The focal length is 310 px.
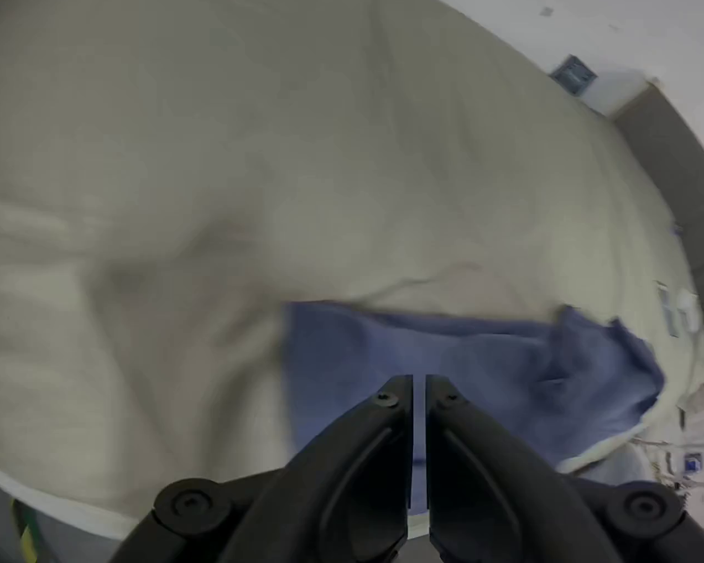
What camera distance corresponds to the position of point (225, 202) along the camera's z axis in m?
0.21

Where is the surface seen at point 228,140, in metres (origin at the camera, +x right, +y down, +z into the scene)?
(-0.106, -0.110, 0.232)

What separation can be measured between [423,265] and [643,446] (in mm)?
407

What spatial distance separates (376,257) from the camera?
0.24 m

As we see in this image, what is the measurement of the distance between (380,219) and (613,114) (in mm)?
1463

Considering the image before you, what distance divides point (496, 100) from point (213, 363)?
1.646 feet

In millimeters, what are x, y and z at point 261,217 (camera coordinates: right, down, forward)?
(-66, -44, 219)

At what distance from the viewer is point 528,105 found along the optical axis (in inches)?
17.36

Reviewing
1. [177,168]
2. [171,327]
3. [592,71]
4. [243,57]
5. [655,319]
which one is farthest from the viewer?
[592,71]

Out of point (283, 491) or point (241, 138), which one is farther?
point (241, 138)

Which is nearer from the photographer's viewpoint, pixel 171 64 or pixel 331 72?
pixel 171 64

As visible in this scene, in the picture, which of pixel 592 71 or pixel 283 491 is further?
pixel 592 71

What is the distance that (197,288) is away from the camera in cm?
19.1

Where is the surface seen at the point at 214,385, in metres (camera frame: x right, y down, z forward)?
(-0.084, 0.063, 0.176)

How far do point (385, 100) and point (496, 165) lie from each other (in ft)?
0.50

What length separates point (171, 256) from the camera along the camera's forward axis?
0.628ft

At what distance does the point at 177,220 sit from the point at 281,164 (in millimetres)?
92

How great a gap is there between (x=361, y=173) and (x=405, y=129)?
0.09 metres

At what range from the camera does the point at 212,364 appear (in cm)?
17.9

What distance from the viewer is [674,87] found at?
65.2cm

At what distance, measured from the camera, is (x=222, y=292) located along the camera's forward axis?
0.20 m

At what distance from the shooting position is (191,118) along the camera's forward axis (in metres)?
0.23

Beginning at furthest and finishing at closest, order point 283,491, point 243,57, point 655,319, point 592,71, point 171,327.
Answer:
point 592,71 → point 655,319 → point 243,57 → point 171,327 → point 283,491
